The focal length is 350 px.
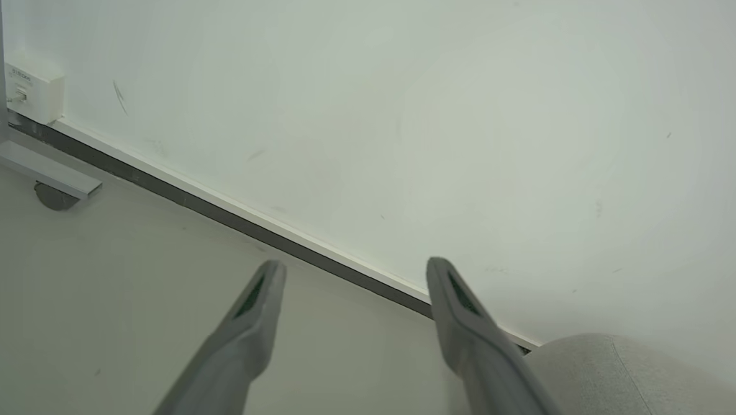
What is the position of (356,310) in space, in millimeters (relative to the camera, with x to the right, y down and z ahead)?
(-26, 234, 784)

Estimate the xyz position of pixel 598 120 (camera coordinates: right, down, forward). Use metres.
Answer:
(0.392, -0.147, 0.624)

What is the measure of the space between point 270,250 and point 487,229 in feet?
1.560

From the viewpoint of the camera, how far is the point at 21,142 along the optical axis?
0.618 m

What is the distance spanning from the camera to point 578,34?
0.561 metres

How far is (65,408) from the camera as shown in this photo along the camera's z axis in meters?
0.386

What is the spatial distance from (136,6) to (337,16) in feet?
1.077

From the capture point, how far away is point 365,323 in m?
0.766

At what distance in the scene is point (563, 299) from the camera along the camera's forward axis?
842mm

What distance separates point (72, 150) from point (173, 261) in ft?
1.056

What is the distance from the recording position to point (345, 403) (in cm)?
59.1

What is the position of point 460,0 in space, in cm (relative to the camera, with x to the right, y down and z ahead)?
(13.6, -30.3, 54.6)

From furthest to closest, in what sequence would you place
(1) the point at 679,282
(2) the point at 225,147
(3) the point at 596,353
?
(1) the point at 679,282, (2) the point at 225,147, (3) the point at 596,353

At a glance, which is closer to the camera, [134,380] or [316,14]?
[134,380]

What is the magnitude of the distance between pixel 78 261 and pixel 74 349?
0.161 meters

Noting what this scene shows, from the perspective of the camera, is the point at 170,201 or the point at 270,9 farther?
the point at 170,201

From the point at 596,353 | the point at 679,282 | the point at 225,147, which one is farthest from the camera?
the point at 679,282

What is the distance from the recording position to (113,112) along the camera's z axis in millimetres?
654

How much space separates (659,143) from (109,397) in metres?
0.955

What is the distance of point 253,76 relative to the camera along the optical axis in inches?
24.11

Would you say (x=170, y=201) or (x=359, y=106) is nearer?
(x=359, y=106)

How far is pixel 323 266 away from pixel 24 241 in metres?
0.549

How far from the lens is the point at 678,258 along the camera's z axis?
759 mm
